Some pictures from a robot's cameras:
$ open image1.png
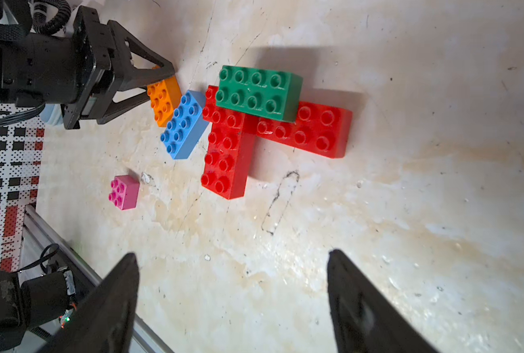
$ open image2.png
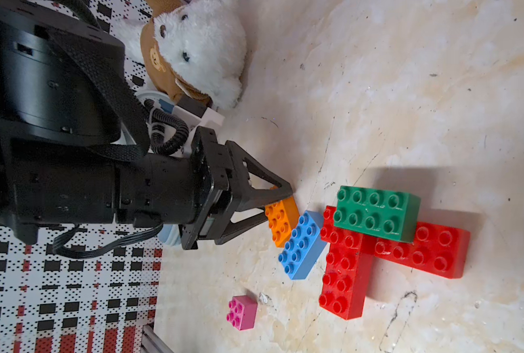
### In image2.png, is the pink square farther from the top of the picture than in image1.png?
yes

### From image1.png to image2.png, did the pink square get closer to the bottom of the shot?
yes

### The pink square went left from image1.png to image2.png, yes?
no

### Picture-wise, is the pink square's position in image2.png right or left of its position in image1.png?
right

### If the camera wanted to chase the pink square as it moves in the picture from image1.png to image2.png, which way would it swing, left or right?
right

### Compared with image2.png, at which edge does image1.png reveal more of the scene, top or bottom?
bottom

